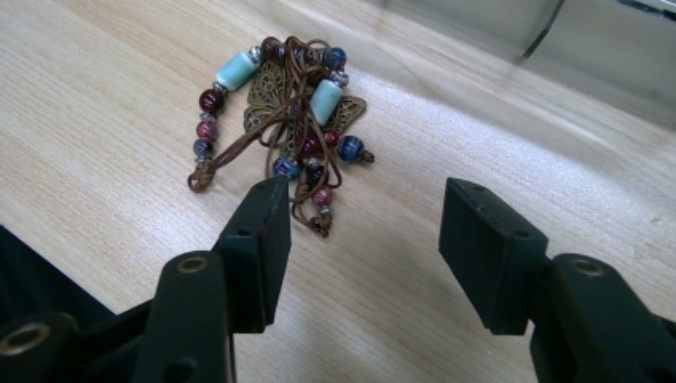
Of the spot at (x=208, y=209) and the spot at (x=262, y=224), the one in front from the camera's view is the spot at (x=262, y=224).
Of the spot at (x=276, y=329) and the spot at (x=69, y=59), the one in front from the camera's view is the spot at (x=276, y=329).
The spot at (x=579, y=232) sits 4.7 inches from the camera.
